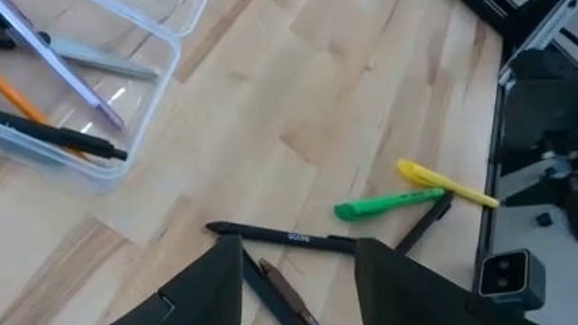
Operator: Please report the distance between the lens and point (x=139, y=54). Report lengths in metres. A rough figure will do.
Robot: Maybe 0.33 metres.
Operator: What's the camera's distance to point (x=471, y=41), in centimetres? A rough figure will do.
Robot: Its depth is about 61 centimetres.
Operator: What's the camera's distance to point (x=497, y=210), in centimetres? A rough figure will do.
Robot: That's 48 centimetres.
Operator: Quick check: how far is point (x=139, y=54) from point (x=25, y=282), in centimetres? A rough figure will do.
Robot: About 18 centimetres apart.
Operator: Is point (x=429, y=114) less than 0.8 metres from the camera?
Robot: Yes
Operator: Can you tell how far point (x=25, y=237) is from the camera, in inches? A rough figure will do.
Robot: That's 9 inches.
